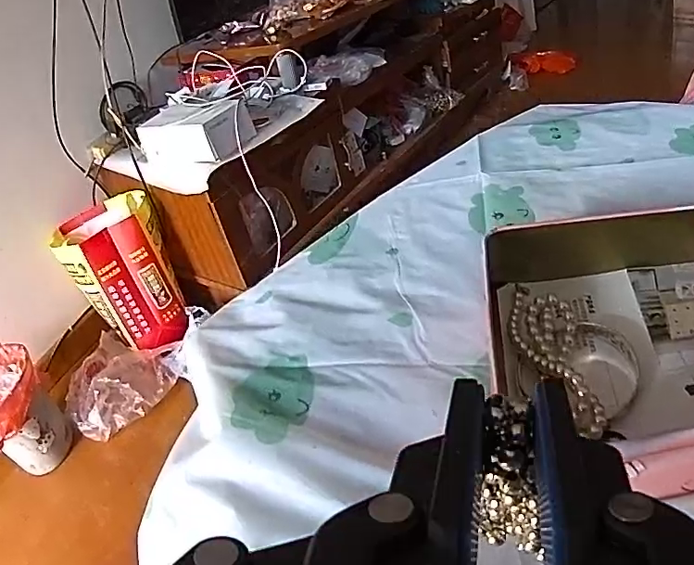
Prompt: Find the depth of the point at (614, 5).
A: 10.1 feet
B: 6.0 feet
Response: A

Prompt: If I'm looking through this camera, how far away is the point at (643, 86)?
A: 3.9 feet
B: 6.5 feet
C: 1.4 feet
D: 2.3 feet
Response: B

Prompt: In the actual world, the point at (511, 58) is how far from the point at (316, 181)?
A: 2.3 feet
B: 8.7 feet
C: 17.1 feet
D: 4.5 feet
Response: D

